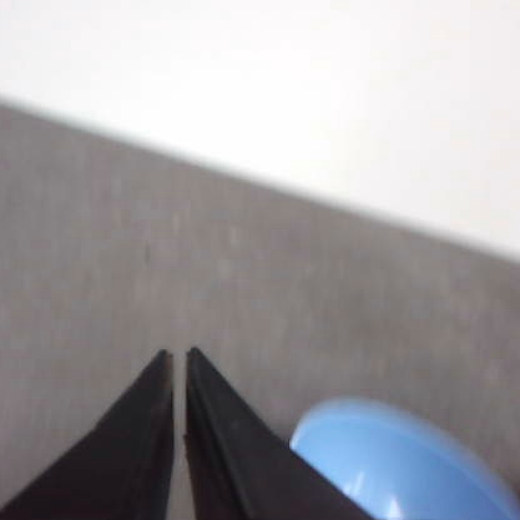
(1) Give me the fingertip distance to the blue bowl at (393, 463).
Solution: about 0.26m
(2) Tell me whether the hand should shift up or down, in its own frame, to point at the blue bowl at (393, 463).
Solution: down
